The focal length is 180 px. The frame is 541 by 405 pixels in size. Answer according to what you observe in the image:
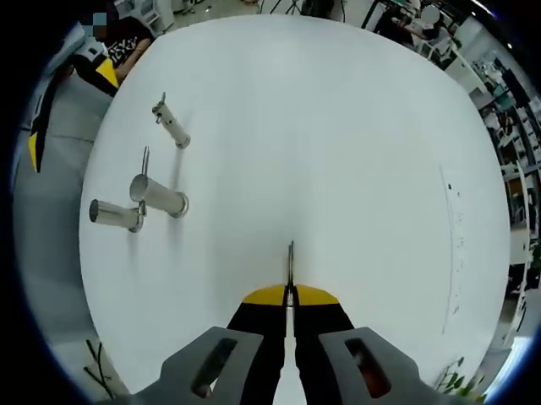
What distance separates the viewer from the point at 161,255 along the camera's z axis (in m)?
0.14

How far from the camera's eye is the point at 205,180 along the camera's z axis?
162 mm

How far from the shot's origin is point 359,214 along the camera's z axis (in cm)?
16.9

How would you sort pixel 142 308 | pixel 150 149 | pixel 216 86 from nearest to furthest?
pixel 142 308
pixel 150 149
pixel 216 86

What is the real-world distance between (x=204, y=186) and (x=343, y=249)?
0.15m

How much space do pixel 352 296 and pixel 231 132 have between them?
0.21 m

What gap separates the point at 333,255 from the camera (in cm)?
15.9

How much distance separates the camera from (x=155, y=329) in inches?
4.98

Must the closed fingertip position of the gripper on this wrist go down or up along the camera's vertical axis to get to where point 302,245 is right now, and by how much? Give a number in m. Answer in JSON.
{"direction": "up", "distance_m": 0.027}

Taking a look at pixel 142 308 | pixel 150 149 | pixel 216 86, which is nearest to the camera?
pixel 142 308

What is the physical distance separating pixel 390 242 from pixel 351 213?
0.190 feet

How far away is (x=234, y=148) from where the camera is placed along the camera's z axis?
17.0cm

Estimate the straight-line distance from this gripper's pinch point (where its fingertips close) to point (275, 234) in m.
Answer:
0.05

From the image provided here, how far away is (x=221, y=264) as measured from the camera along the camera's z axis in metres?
0.15

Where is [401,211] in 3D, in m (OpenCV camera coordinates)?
(0.138, 0.005, 0.174)

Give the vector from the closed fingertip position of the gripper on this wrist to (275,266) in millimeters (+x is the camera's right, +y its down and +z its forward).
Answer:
(-9, -9, 28)

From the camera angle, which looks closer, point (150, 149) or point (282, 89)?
point (150, 149)

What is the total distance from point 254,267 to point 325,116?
179 mm

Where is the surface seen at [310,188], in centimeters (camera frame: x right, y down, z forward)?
(2.8, -1.7, 16.9)

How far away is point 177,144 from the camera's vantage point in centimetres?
16.3

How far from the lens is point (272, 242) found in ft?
0.52

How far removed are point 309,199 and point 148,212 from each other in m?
0.17

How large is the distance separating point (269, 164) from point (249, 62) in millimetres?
178

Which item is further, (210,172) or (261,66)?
(261,66)

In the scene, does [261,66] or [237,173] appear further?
[261,66]

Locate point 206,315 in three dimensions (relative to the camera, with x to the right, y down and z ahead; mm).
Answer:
(-71, 103, 138)

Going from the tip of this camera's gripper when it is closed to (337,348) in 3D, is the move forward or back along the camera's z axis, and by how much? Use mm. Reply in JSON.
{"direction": "back", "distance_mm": 79}
